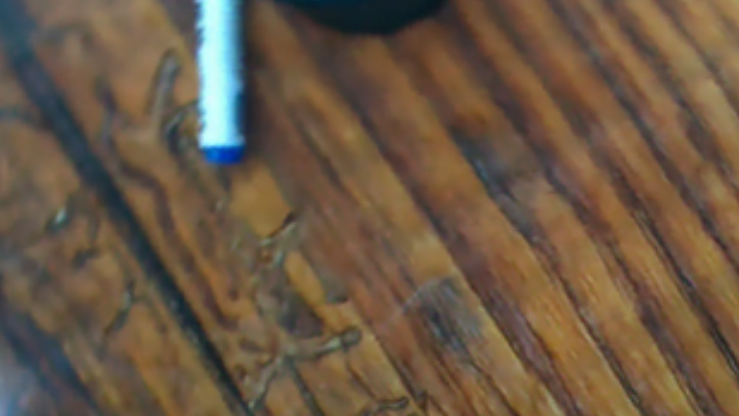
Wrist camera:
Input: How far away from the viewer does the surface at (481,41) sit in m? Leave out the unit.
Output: 0.423
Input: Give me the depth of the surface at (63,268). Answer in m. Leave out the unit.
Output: 0.448
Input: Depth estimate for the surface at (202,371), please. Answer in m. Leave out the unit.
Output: 0.443
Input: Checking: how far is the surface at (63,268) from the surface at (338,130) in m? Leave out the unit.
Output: 0.121
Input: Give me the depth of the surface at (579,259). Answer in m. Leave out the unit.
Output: 0.421
